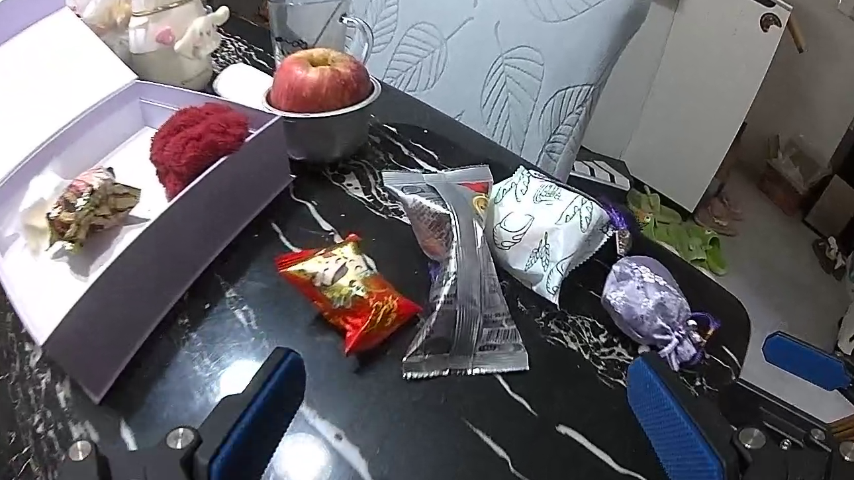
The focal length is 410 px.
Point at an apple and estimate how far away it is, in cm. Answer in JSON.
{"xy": [322, 79], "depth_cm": 26.4}
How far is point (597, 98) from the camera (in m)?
0.444
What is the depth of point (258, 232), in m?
0.257
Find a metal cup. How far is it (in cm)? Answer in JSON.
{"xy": [326, 132], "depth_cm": 28.4}
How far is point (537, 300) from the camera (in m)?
0.251
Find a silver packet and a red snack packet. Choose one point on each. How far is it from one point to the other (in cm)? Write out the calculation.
Silver packet: at (465, 278), depth ≈ 19.7 cm
Red snack packet: at (347, 291), depth ≈ 19.8 cm
Gap in the image plane ≈ 6.0 cm
Depth gap = 19.8 - 19.7 = 0.1 cm
Total distance = sqrt(gap in the image plane^2 + depth gap^2) = sqrt(6.0^2 + 0.1^2) = 6.0 cm
